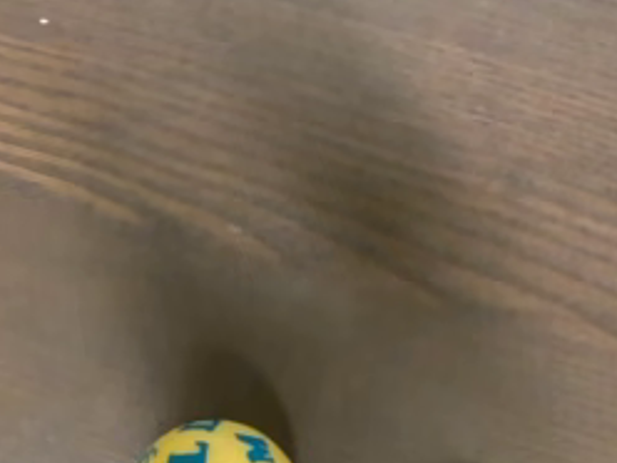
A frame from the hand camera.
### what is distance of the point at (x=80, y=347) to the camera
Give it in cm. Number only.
33.1

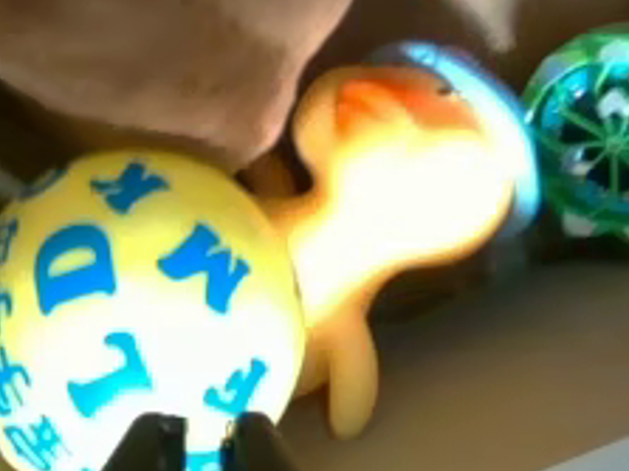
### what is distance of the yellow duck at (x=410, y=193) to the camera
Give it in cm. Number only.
19.8

